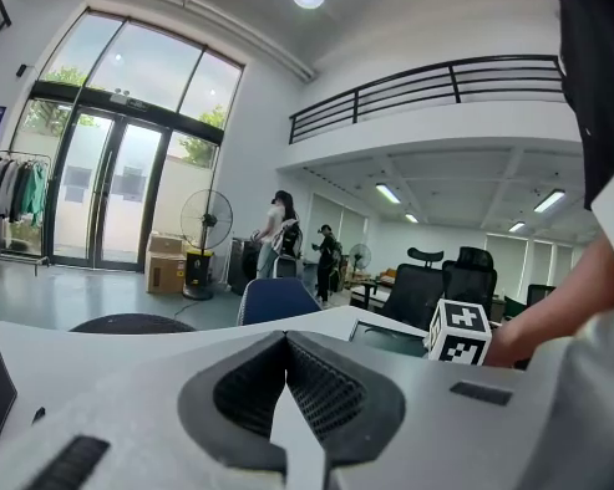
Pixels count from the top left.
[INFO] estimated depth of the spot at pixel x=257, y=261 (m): 2.86
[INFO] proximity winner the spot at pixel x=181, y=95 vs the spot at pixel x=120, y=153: spot at pixel x=120, y=153
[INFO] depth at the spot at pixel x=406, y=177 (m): 3.62
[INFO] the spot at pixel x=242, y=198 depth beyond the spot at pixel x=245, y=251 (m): 0.65
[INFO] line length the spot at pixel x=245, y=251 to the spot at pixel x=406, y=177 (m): 3.48
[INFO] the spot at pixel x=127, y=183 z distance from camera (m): 2.05
